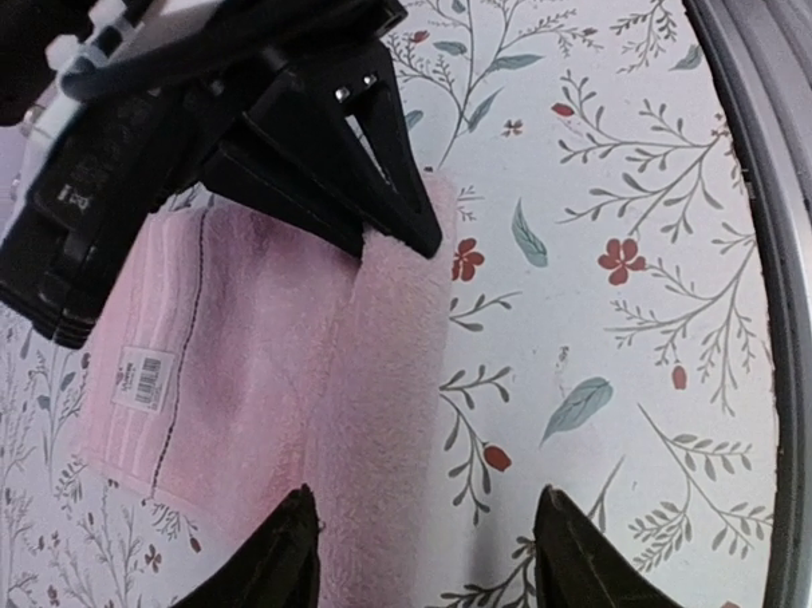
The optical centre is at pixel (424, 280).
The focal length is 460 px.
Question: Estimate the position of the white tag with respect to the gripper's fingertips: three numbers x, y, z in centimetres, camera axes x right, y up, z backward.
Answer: (-15.7, 0.2, -12.5)

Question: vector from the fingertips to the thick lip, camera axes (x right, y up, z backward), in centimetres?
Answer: (18.0, 15.7, -7.0)

